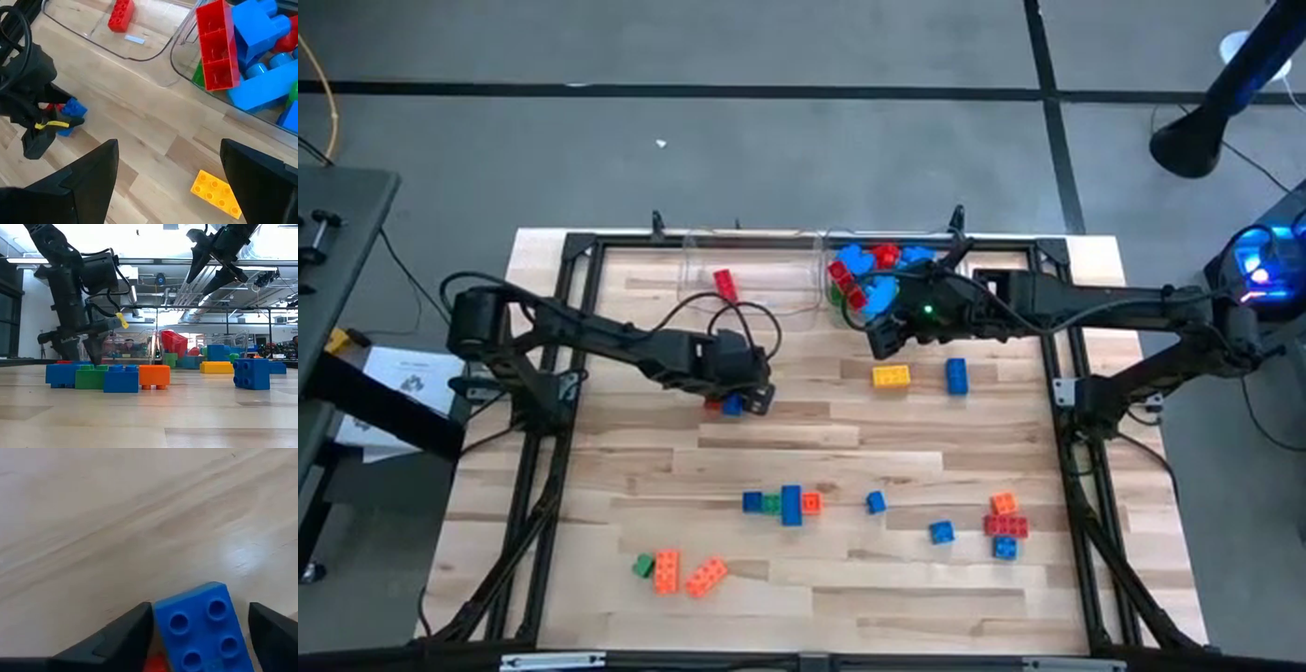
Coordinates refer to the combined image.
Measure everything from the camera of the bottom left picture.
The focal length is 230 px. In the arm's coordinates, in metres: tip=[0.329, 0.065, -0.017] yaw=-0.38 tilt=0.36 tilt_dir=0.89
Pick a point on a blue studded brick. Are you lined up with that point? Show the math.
Blue studded brick: pixel (208, 646)
Spot straight below the gripper: (202, 613)
Gap right in the image ≈ -0.003 m
Gap up in the image ≈ -0.009 m
Image right, in the arm's axes = (cos(yaw), sin(yaw)) = (cos(-0.38), sin(-0.38)) = (0.929, -0.371)
Image up, in the arm's axes = (-sin(yaw), cos(yaw)) = (0.371, 0.929)
Move = gap right × image right + gap up × image up = -0.003 × (0.929, -0.371) + (-0.009) × (0.371, 0.929) = (-0.006, -0.007) m
Goal = tip + move = (0.329, 0.065) + (-0.006, -0.007) = (0.323, 0.058) m
Distance to move = √((-0.006)² + (-0.007)²) = 0.009 m
Lined up (within 0.02 m)? 0.009 < 0.02, so yes
